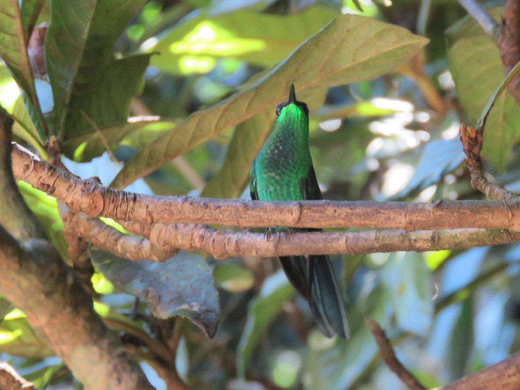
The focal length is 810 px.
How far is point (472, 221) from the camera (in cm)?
24.0
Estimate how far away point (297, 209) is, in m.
0.252
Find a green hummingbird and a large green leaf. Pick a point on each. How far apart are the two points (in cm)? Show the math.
Green hummingbird: pixel (299, 184), depth: about 36.7 cm
Large green leaf: pixel (299, 69), depth: about 31.2 cm
Gap across the image: about 4.4 cm
Depth gap = 36.7 - 31.2 = 5.5 cm
Total distance = sqrt(gap across the image^2 + depth gap^2) = sqrt(4.4^2 + 5.5^2) = 7.0 cm
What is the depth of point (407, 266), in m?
0.399
